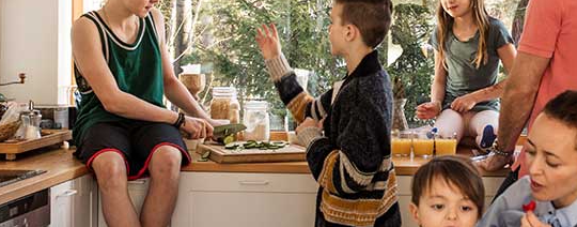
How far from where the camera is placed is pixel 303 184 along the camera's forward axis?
3777mm

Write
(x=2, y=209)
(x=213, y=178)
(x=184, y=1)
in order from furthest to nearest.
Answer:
(x=184, y=1) > (x=213, y=178) > (x=2, y=209)

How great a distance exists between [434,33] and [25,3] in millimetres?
1454

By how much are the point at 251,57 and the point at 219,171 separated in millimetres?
810

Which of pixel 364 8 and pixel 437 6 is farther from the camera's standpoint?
pixel 437 6

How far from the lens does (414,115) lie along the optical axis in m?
4.41

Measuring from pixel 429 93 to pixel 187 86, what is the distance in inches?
34.6

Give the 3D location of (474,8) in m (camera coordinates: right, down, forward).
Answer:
(0.66, -0.37, 4.22)

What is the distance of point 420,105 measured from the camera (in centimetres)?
435

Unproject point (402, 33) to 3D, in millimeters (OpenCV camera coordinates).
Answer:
(417, -293, 4420)

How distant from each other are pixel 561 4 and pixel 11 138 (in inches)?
69.1

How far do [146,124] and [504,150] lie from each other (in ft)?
3.70

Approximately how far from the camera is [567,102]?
2294mm

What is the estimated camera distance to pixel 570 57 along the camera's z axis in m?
3.19

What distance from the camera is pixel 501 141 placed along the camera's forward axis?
343 centimetres

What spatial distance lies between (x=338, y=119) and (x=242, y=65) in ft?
4.27

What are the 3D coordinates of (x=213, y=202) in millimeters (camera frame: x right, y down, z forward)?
(-233, 278, 3812)

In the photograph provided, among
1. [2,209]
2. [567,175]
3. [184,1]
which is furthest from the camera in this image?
[184,1]

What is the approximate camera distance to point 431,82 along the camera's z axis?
14.5 ft

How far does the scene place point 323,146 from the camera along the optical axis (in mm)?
3303

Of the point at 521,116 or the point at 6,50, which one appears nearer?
the point at 521,116

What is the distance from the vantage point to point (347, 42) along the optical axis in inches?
128

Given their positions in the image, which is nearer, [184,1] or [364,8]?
[364,8]
